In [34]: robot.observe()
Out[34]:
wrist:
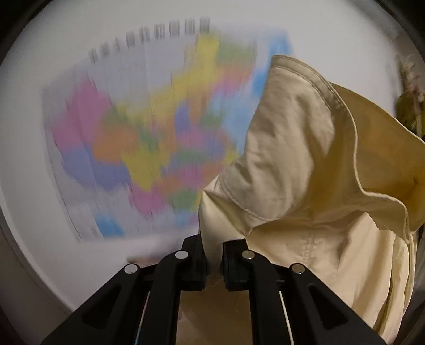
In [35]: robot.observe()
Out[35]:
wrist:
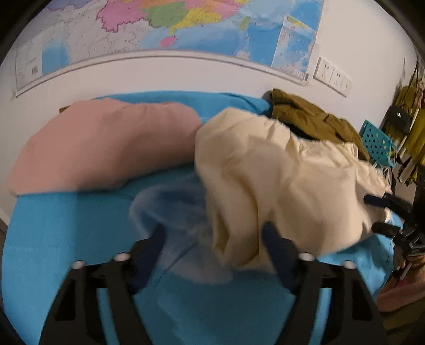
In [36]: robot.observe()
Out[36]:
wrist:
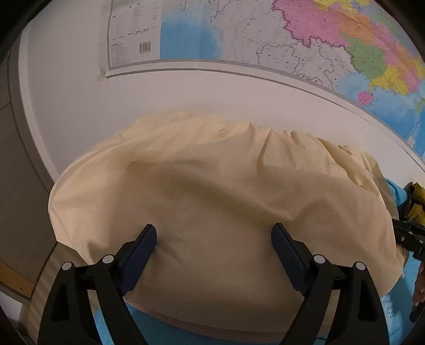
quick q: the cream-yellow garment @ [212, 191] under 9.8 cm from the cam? No.
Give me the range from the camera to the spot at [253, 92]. Roughly 21.7 cm.
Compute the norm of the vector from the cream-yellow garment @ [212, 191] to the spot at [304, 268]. Roughly 8.6 cm.
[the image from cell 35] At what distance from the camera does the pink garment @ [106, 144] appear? Roughly 17.5 cm.
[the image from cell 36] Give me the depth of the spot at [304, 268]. Roughly 6.4 cm.
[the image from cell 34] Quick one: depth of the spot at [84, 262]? Roughly 45.4 cm.
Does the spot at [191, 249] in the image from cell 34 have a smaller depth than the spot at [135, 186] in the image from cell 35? Yes.
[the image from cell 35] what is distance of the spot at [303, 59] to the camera Roughly 33.2 cm.
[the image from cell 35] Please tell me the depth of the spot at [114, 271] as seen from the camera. Roughly 5.8 cm.
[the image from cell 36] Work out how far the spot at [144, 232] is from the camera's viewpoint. Roughly 9.5 cm.
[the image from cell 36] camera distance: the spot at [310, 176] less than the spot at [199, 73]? Yes.
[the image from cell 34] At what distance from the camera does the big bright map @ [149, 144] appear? Roughly 40.4 cm.
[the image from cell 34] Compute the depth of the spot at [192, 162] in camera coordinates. Roughly 44.4 cm.
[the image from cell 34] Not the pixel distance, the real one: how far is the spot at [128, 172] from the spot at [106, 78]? Roughly 28.3 cm.
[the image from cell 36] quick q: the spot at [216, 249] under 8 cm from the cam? No.
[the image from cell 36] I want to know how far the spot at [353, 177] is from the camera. Roughly 14.0 cm.
